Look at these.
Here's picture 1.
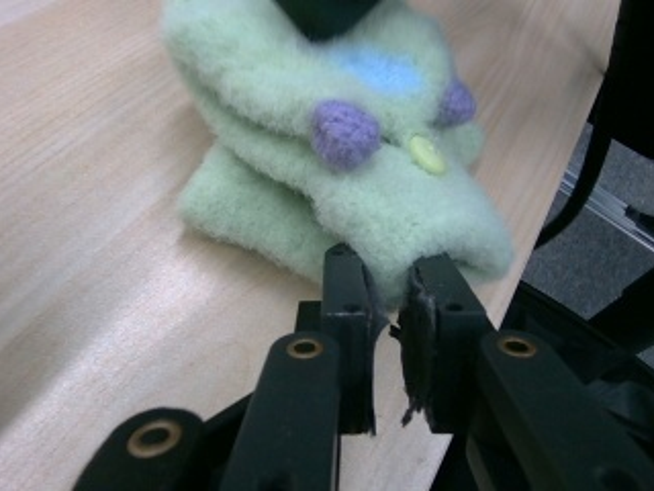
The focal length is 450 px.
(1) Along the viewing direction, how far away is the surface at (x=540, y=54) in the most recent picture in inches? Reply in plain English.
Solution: Around 8.7 in.
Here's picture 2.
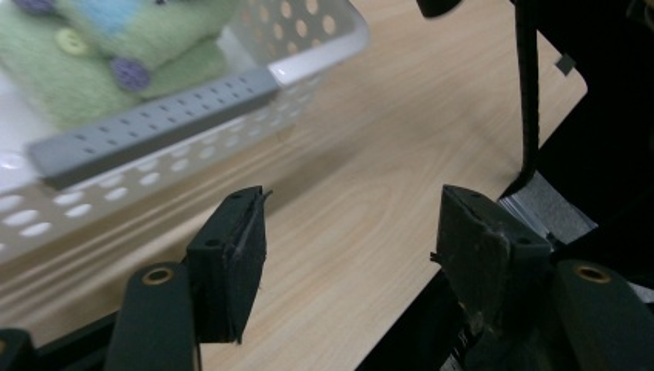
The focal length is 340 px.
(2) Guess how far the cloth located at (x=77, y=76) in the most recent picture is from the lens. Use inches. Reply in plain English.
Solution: Depth: 5.8 in.
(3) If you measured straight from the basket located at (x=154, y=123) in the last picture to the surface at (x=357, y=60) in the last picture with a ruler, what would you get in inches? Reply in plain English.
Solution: About 8.3 in apart.
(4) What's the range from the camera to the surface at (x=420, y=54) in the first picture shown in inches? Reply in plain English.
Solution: That's 4.8 in.
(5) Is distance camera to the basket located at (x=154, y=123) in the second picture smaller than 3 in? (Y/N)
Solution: N
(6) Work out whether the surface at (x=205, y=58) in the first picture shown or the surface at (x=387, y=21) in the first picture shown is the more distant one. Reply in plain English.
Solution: The surface at (x=387, y=21) in the first picture shown is the farther one.
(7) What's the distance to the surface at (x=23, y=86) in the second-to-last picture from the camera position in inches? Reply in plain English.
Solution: The camera is 5.6 in from the surface at (x=23, y=86) in the second-to-last picture.
